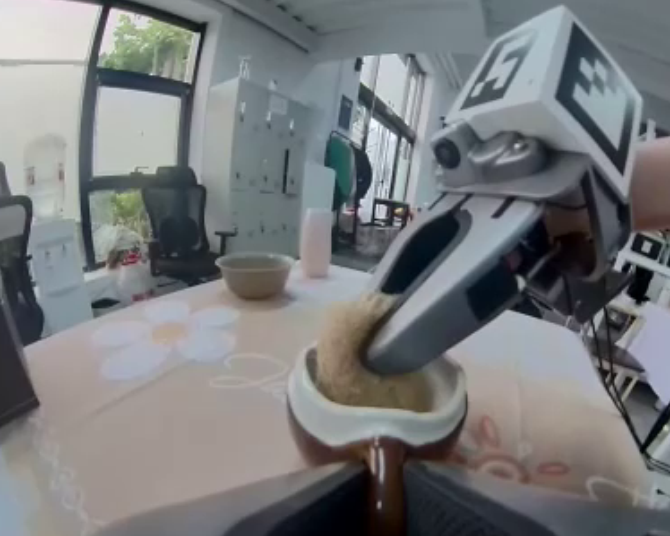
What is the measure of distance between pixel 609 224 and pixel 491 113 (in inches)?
2.87

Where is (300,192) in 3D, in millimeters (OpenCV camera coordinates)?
(-361, -771, 2828)

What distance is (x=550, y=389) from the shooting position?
0.204m

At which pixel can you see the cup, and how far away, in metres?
(375, 406), 0.117 metres

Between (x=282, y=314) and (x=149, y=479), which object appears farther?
(x=282, y=314)

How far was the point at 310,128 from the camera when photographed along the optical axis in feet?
8.980

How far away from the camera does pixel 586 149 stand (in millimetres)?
77

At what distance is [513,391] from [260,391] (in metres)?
0.234

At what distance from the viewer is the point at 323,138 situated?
3.277 metres

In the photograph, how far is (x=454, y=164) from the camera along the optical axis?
140 millimetres

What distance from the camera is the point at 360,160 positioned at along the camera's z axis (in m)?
3.547

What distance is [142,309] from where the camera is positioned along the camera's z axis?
33.6 cm

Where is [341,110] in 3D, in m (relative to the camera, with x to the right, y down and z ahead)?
(0.032, -2.148, 3.581)

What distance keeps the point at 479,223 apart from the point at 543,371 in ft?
0.829

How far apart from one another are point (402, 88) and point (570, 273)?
5.826m

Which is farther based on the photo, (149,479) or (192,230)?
(192,230)

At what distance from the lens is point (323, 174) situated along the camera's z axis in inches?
119.51

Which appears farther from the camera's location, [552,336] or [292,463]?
[552,336]
